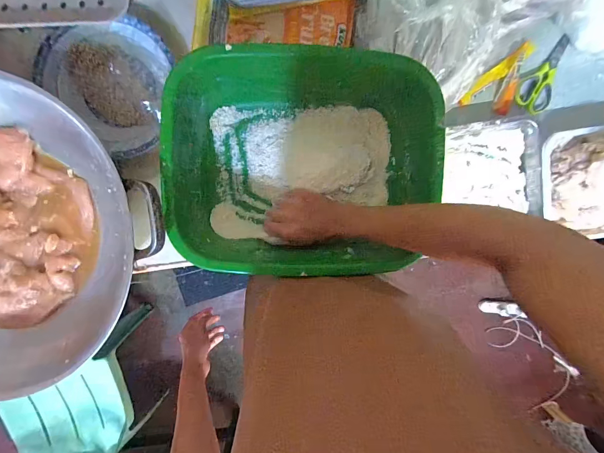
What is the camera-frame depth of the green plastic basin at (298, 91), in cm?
48.2
